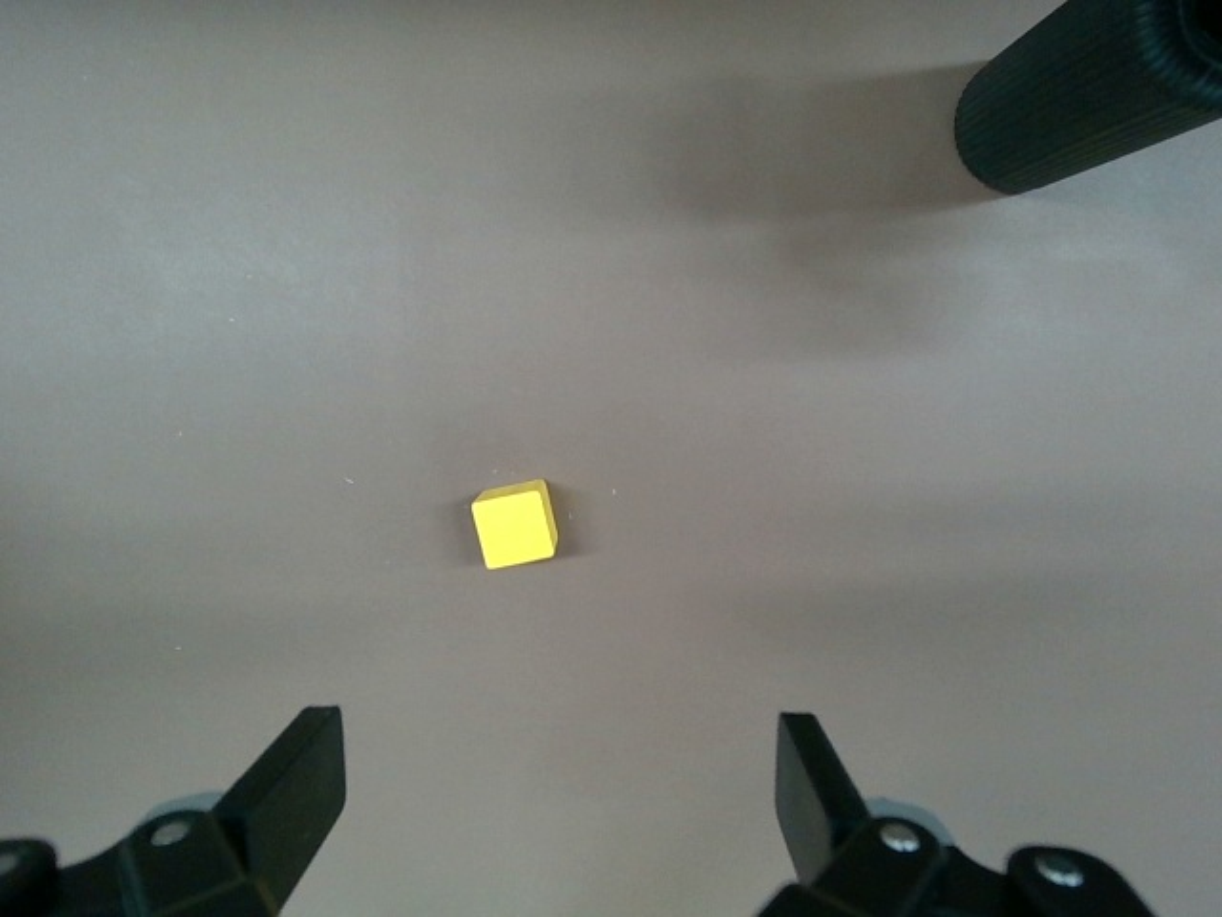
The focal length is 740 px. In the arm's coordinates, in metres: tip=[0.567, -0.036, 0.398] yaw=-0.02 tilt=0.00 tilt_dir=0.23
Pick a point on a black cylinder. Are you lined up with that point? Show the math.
Black cylinder: pixel (1110, 77)
Where the gripper would land: (594, 479)
Error right in the image ~ 0.263 m
Error up in the image ~ 0.221 m
Image right, in the arm's axes = (cos(yaw), sin(yaw)) = (cos(-0.02), sin(-0.02)) = (1.000, -0.020)
Image up, in the arm's axes = (-sin(yaw), cos(yaw)) = (0.020, 1.000)
Move = error right * image right + error up * image up = 0.263 * (1.000, -0.020) + 0.221 * (0.020, 1.000) = (0.267, 0.216) m
Goal = tip + move = (0.567, -0.036) + (0.267, 0.216) = (0.834, 0.180) m
Distance to move = sqrt(0.267**2 + 0.216**2) = 0.343 m
Lined up (within 0.02 m)? 0.343 >= 0.02, so no
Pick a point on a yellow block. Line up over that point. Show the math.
Yellow block: pixel (516, 524)
Where the gripper would land: (594, 479)
Error right in the image ~ -0.054 m
Error up in the image ~ -0.024 m
Image right, in the arm's axes = (cos(yaw), sin(yaw)) = (cos(-0.02), sin(-0.02)) = (1.000, -0.020)
Image up, in the arm's axes = (-sin(yaw), cos(yaw)) = (0.020, 1.000)
Move = error right * image right + error up * image up = -0.054 * (1.000, -0.020) + (-0.024) * (0.020, 1.000) = (-0.054, -0.023) m
Goal = tip + move = (0.567, -0.036) + (-0.054, -0.023) = (0.513, -0.059) m
Distance to move = sqrt((-0.054)**2 + (-0.023)**2) = 0.059 m
Already lined up (within 0.02 m)? 0.059 >= 0.02, so no
